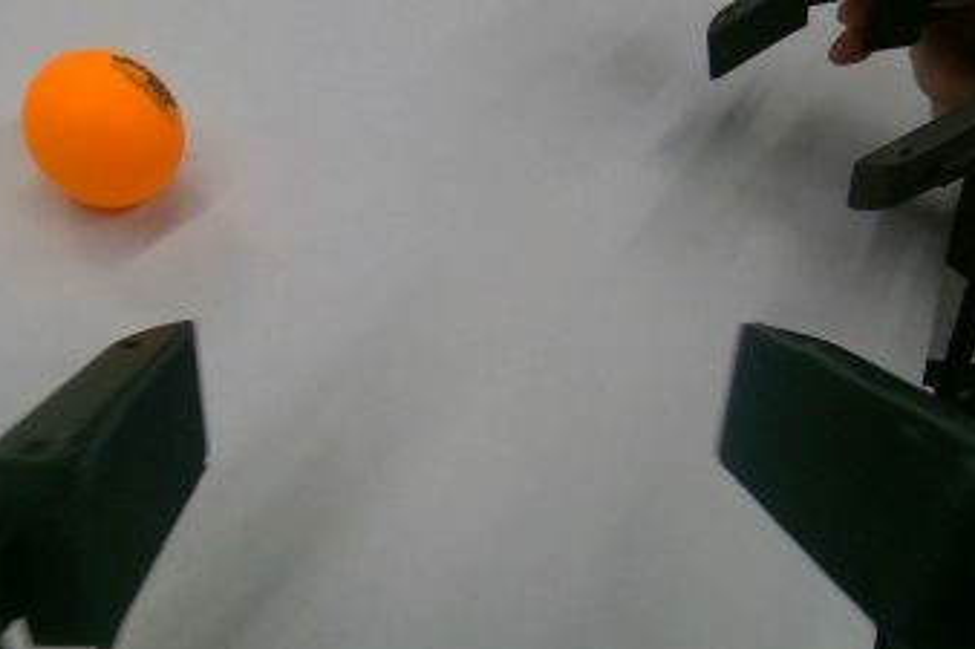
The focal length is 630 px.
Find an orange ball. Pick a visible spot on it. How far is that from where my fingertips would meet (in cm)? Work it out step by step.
Where the fingertips would meet: pixel (454, 357), depth: about 11.2 cm
Orange ball: pixel (102, 122), depth: about 15.5 cm
Forward = object depth - fingertip depth = 15.5 - 11.2 = 4.3 cm
Right of the fingertips: about -8.3 cm
Down from the fingertips: about -5.8 cm
Total distance = sqrt(forward^2 + right^2 + down^2) = sqrt(4.3^2 + (-8.3)^2 + (-5.8)^2) = 11.0 cm
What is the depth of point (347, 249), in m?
0.20
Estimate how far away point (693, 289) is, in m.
0.23
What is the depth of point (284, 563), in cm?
14.8
